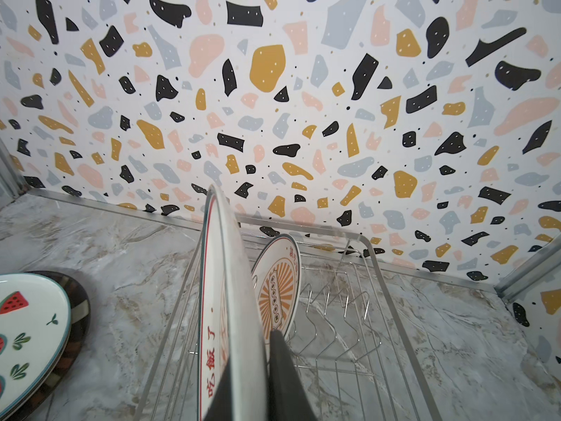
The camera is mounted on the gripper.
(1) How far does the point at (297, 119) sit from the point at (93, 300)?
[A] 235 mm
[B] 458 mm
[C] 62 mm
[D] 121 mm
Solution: B
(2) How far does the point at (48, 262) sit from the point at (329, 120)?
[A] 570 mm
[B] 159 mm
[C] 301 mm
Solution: A
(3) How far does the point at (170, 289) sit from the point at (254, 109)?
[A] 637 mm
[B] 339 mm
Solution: B
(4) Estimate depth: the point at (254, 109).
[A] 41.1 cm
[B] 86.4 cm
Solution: A
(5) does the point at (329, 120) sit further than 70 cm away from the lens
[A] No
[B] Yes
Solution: A
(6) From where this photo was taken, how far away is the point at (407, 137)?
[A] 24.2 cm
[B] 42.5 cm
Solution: B
